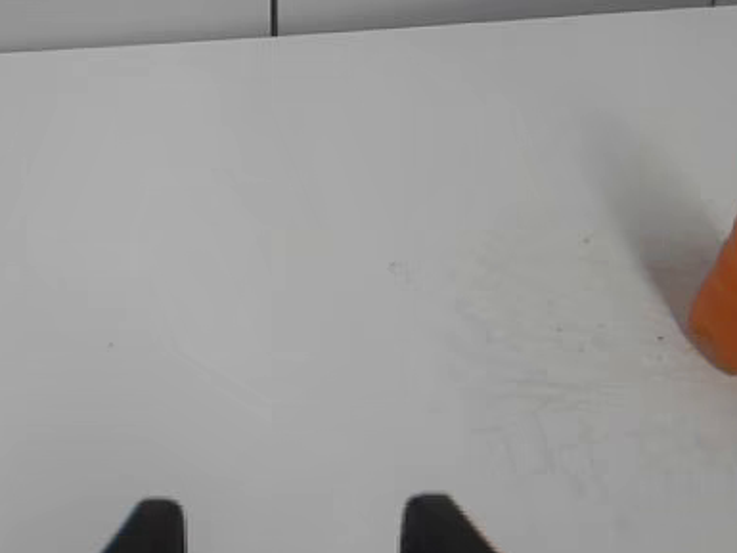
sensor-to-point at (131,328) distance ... 51 cm
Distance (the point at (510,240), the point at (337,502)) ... 22 cm
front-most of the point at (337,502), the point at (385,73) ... the point at (337,502)
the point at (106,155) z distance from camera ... 62 cm
